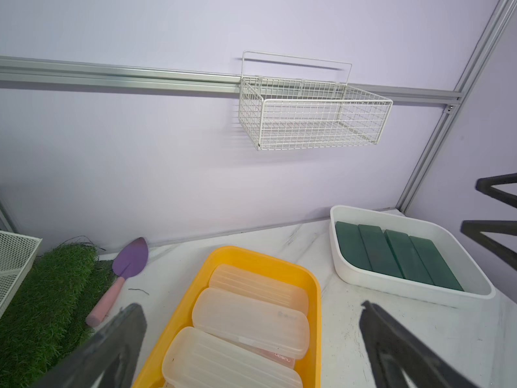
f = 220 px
| gap fingertips the yellow tray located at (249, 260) | 0.437 m |
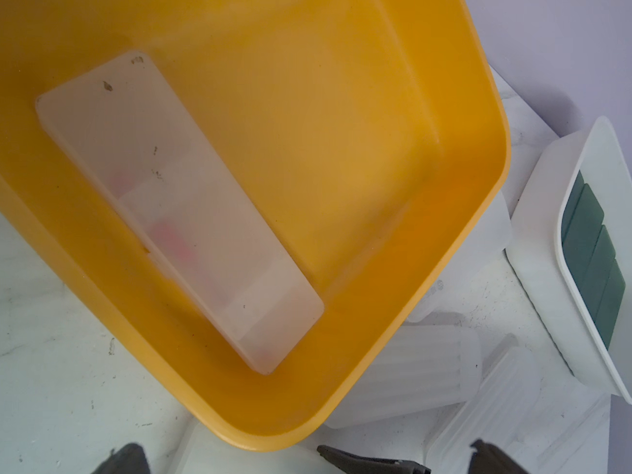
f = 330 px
| gap fingertips the yellow box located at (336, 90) | 0.290 m |
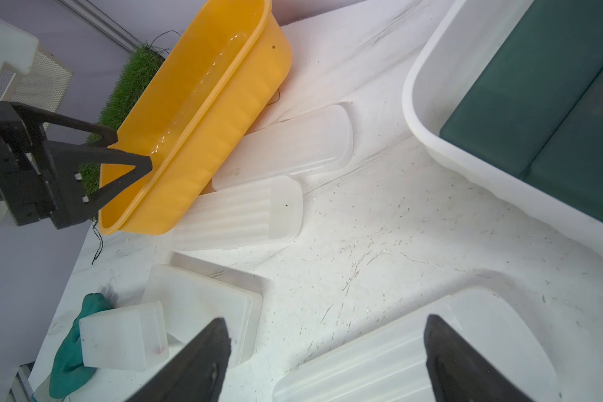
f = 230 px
| gap fingertips the yellow tray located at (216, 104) | 0.277 m |
